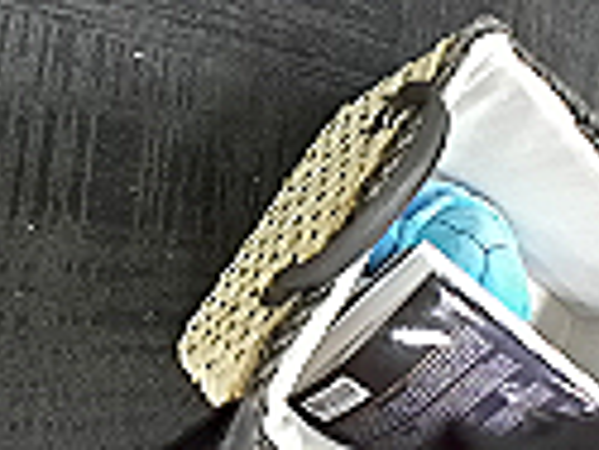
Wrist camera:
Prompt: How far off is the floor @ (x=55, y=217) from whoever took this picture?
A. 0.319 m B. 0.203 m
Response: A

Prompt: How far off is the spot at pixel (x=491, y=270) from whoever took this picture?
A. 0.327 m B. 0.157 m C. 1.422 m D. 0.682 m
Response: A

Prompt: How far off is the spot at pixel (x=548, y=83) from whoever took this picture?
A. 0.279 m B. 0.575 m
Response: A

Prompt: How far off is the spot at pixel (x=146, y=74) from whoever took this picture?
A. 0.246 m B. 0.514 m C. 0.355 m
Response: C

Prompt: How far off is the spot at pixel (x=170, y=375) from whoever took this picture?
A. 0.338 m B. 0.061 m C. 0.191 m D. 0.108 m
Response: A

Prompt: How far off is the spot at pixel (x=495, y=308) from whoever took this picture?
A. 0.290 m B. 0.197 m C. 0.429 m
Response: A

